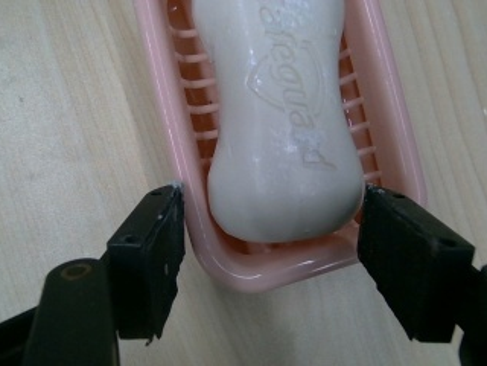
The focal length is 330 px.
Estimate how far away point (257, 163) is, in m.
0.10
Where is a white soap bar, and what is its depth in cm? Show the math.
Pixel: (286, 177)
Opposite edges: (220, 122), (343, 112)
Apparent size = sqrt((343 - 220)^2 + (122 - 112)^2) = 123 px
True size ≈ 3.8 cm
Depth = focal length * true size / apparent size = 330 * 3.8 / 123 = 10.2 cm
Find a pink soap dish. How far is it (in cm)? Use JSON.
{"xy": [254, 267], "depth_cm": 10.9}
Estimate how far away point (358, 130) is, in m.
0.13
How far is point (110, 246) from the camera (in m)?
0.07
